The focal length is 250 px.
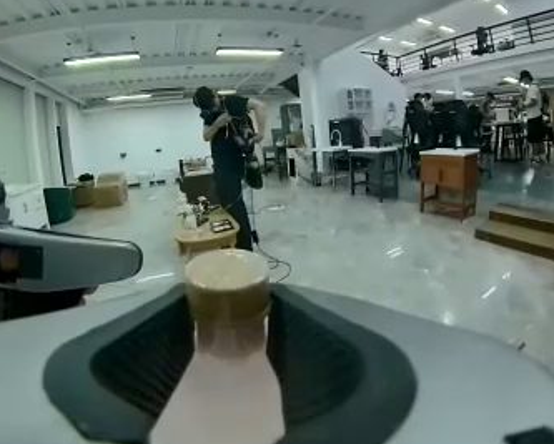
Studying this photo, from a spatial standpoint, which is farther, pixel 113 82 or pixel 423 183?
pixel 113 82

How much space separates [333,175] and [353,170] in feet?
1.550

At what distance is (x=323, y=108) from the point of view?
15.091 ft

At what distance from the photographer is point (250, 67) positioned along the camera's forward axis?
4.275 m

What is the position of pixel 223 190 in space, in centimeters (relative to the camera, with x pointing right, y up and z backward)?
(-45.6, 26.4, -212.2)

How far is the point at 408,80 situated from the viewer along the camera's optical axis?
4373 mm

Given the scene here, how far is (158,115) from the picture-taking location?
429.2 cm

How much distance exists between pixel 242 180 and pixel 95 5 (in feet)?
8.491

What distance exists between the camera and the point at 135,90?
397.3 cm

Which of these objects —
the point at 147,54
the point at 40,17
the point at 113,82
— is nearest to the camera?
the point at 40,17

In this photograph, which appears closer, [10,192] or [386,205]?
[10,192]

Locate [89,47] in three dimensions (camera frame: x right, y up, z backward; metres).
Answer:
(-2.737, 2.445, -2.423)

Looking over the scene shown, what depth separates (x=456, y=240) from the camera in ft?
7.342

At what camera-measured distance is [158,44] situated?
2.964m

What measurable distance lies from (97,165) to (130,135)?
3.106ft

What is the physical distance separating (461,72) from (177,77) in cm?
537.3

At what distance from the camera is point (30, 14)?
51.08 inches
